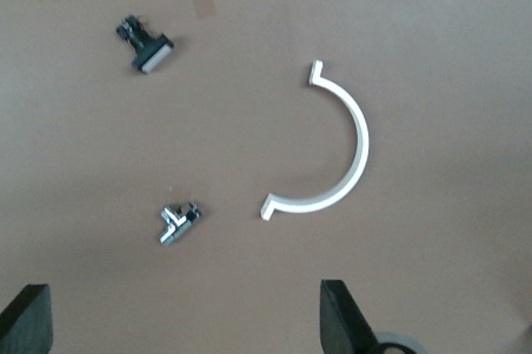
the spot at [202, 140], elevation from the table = 0.000 m
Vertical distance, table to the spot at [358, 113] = 0.016 m
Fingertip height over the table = 0.385 m
